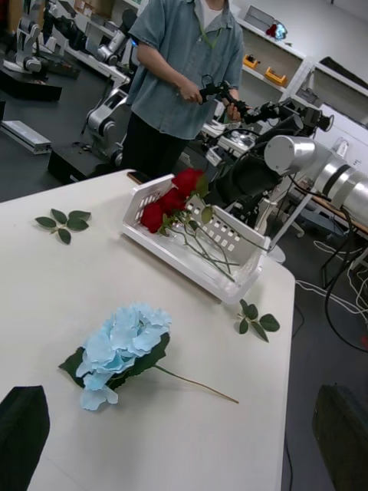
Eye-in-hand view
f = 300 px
To push the blue flower at (119, 343) aside, should the gripper travel along the left or right part of the frame? -> Left.
A horizontal line sweeps up the photo from the bottom edge. Which of the blue flower at (119, 343) or the red flower at (152, 215) does it touch first? -> The blue flower.
